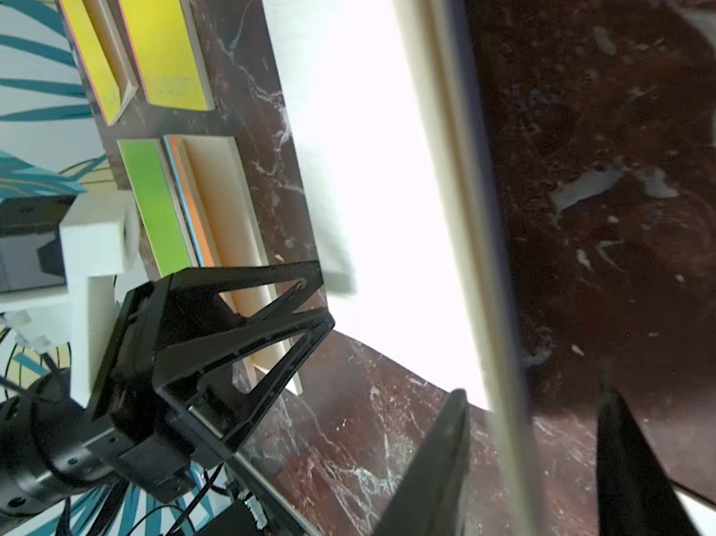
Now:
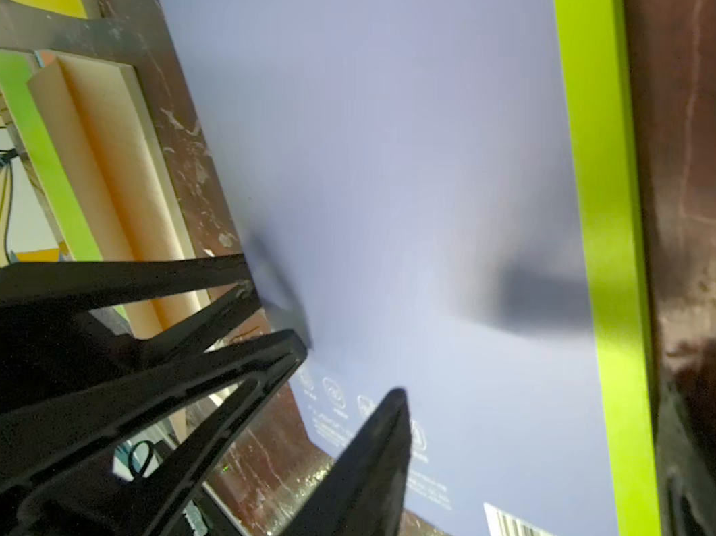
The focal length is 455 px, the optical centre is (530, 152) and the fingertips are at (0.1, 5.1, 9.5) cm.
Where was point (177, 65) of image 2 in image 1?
[266, 133]
